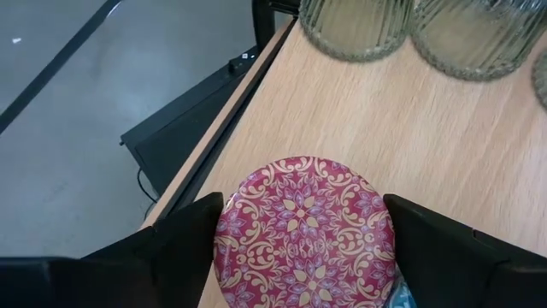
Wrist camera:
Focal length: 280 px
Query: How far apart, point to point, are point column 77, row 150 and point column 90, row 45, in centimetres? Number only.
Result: 56.4
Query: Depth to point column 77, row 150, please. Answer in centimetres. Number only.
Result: 122.0
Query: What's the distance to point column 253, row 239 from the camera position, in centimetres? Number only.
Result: 9.0
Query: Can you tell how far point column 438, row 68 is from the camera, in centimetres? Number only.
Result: 16.0
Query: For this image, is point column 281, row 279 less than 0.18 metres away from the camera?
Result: yes
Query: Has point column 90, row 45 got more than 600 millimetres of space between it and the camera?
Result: yes
